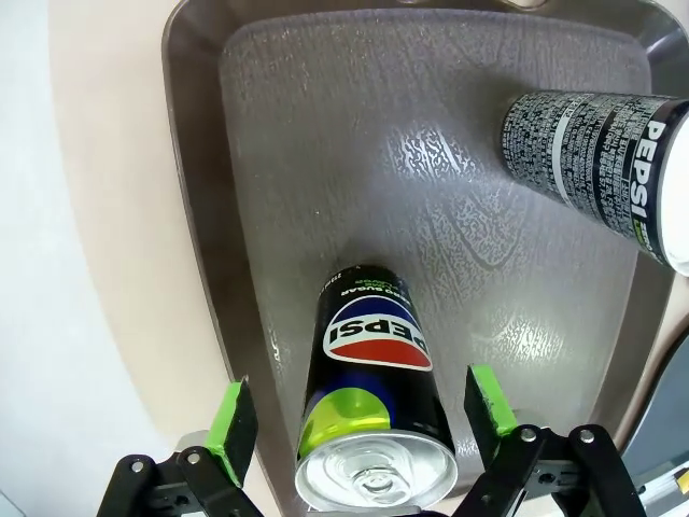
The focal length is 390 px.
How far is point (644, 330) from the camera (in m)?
0.219
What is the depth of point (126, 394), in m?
0.250
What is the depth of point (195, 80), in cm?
15.8
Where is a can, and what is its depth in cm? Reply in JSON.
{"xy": [377, 449], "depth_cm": 10.6}
